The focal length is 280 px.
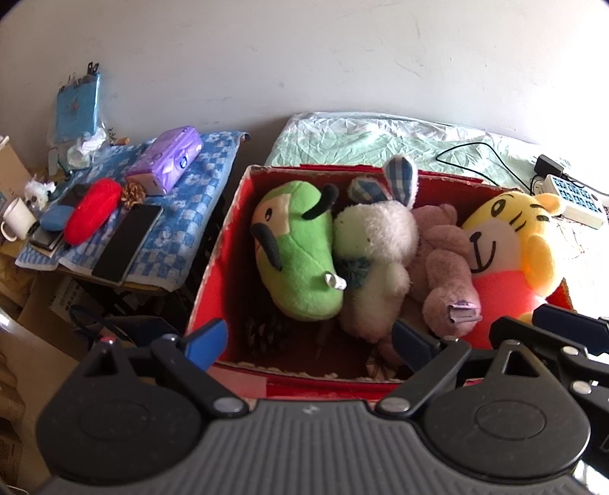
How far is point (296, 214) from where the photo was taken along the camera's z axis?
22.3cm

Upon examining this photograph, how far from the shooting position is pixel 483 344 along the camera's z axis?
0.572 ft

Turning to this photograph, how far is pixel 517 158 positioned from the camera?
0.499 meters

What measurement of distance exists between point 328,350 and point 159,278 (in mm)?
263

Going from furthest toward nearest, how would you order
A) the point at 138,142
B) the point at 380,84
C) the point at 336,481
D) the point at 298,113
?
the point at 138,142 > the point at 298,113 > the point at 380,84 > the point at 336,481

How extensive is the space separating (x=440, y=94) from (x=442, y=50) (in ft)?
0.365

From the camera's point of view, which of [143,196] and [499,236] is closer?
[499,236]

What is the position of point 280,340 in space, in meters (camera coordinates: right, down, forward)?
(-0.031, 0.082, 0.255)

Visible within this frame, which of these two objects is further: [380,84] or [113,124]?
[113,124]

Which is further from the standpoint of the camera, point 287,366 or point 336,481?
point 287,366

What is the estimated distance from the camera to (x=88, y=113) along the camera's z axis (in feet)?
1.768

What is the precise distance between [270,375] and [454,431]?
12.1 centimetres

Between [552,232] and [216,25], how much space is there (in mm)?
708

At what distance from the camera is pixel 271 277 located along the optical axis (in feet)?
0.687

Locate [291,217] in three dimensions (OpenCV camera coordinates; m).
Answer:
(-0.018, -0.028, 0.221)

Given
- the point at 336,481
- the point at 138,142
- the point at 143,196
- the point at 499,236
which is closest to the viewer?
the point at 336,481

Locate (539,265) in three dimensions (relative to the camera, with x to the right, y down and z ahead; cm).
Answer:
(16.9, 0.9, 16.2)

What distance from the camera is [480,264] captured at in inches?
8.08

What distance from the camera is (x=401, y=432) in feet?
0.160

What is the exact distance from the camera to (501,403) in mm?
50

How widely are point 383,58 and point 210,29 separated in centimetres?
39.7

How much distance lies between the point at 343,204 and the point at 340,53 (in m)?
0.439

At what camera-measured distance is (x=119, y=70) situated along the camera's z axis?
52.6cm
